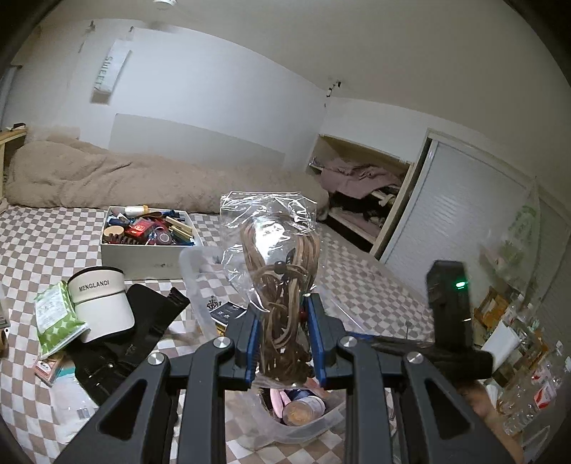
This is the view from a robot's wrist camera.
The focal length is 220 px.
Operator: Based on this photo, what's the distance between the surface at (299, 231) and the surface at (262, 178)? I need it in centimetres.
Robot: 118.3 centimeters
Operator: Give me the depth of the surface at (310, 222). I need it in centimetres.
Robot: 12.8 centimeters
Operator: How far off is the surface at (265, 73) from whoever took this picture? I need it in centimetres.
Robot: 105.5 centimeters
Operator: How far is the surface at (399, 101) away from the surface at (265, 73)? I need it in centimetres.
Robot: 83.0 centimeters
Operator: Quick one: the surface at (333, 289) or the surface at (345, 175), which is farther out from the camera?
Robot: the surface at (345, 175)
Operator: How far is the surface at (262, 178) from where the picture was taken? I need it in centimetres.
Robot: 123.6 centimeters
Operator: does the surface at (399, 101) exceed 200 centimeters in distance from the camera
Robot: no
